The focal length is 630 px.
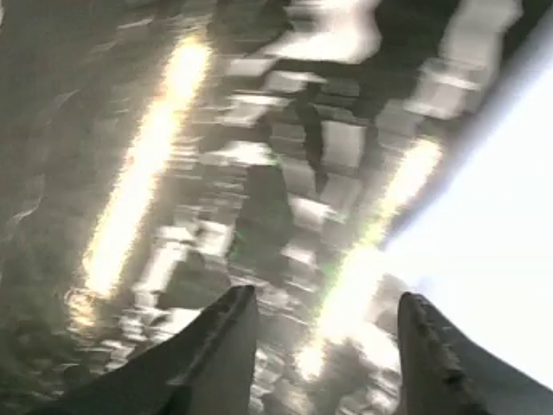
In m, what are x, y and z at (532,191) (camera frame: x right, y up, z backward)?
(0.105, 0.007, -0.248)

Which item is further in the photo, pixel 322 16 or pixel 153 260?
pixel 153 260

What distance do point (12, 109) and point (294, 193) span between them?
11.5 cm

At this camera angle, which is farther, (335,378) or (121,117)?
(335,378)

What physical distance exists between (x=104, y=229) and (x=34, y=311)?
5.0 cm

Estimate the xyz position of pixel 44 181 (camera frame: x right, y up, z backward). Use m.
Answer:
(-0.093, 0.010, -0.262)

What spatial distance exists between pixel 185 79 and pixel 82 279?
0.096 meters

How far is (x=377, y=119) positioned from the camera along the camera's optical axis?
0.248 m

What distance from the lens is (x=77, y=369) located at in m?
0.284

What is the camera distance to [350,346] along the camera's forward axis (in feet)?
0.898

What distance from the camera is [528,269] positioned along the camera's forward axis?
26.0cm

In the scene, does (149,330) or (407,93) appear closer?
(407,93)

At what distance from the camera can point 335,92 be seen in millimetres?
246

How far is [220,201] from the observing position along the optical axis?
0.854 ft

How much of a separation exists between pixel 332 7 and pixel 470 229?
10.6 centimetres

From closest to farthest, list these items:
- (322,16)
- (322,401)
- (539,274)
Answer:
(322,16)
(539,274)
(322,401)

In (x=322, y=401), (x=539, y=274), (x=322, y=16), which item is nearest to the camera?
(x=322, y=16)

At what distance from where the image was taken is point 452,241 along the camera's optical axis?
25.8 centimetres

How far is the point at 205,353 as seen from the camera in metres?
0.101

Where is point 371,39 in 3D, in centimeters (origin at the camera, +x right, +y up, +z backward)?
(3.7, 6.5, -24.0)

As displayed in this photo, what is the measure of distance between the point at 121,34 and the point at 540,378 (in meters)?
0.232

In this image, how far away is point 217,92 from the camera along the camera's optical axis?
9.80 inches

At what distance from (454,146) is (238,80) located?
9.0cm
